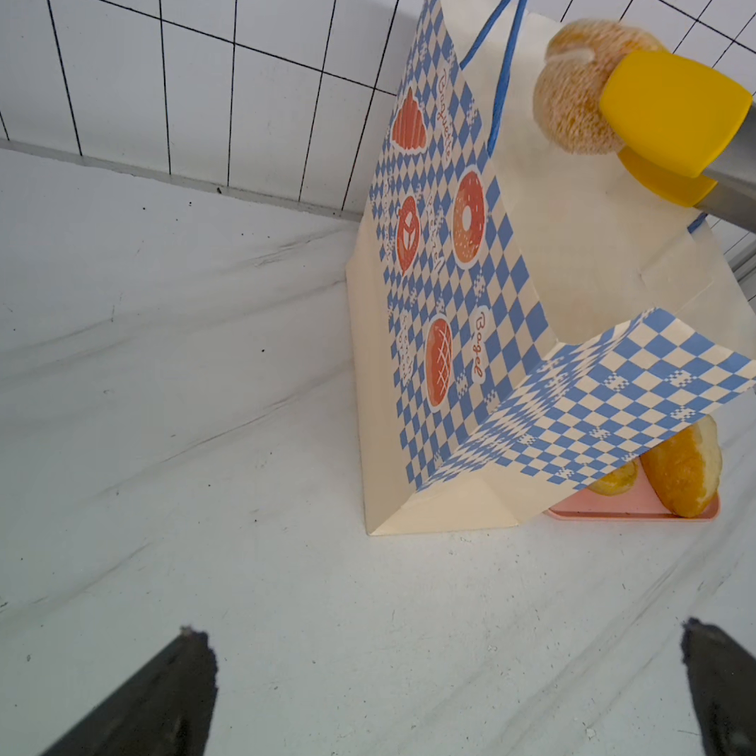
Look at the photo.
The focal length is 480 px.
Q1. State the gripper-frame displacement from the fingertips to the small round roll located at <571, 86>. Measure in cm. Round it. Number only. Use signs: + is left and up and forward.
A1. (-6, 10, 19)

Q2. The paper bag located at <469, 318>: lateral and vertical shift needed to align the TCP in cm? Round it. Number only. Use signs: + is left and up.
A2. (-2, 0)

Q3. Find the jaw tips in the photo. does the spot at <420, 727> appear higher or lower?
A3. lower

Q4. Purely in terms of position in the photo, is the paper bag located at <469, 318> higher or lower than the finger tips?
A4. higher

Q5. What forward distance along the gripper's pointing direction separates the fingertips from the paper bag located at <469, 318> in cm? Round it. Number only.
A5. 17

